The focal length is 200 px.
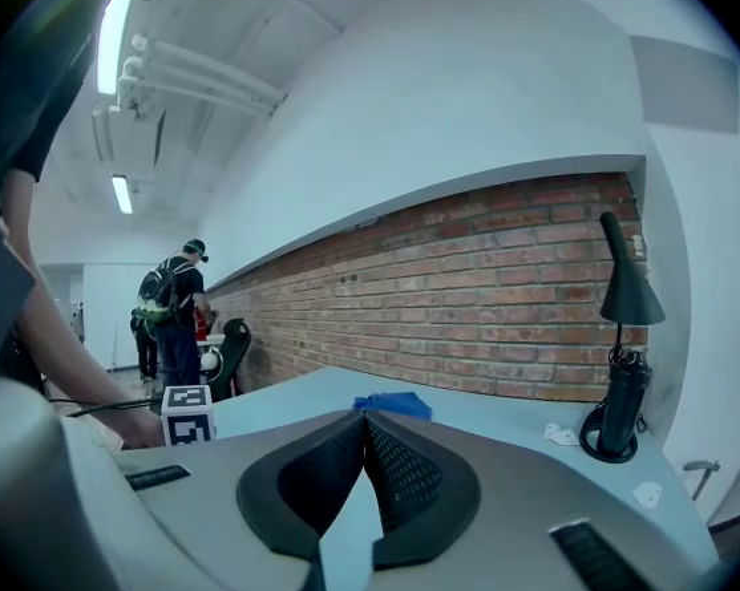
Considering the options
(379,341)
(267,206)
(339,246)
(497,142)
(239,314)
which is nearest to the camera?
(497,142)

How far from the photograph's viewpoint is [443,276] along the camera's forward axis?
0.661 metres

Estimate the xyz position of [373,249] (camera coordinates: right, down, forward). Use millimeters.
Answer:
(17, -196, 839)

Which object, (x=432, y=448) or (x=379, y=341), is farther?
(x=379, y=341)

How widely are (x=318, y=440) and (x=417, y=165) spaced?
717 millimetres

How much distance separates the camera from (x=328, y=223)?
827mm

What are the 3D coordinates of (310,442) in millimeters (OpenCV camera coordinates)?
(-25, 61, 70)

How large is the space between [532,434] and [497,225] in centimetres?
58.2

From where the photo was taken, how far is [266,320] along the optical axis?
4.830 feet

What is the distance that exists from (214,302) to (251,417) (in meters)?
3.074

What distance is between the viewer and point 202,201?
2.722 m

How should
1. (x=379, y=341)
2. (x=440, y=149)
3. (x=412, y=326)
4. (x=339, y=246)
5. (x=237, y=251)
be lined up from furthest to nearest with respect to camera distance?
(x=237, y=251)
(x=339, y=246)
(x=379, y=341)
(x=412, y=326)
(x=440, y=149)

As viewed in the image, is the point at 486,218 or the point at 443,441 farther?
the point at 486,218

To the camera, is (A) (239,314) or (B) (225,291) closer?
(A) (239,314)

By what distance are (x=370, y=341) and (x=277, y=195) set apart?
105.0 cm

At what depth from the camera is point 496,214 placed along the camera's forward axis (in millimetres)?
553

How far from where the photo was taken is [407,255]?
0.744m

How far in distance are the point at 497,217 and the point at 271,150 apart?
1547 millimetres

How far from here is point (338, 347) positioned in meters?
0.970

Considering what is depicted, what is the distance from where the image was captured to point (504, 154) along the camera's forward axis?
423 millimetres

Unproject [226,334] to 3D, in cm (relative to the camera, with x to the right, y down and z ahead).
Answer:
(-120.4, 31.0, 146.0)

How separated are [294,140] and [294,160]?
0.581 ft

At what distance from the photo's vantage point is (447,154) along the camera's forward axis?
519mm
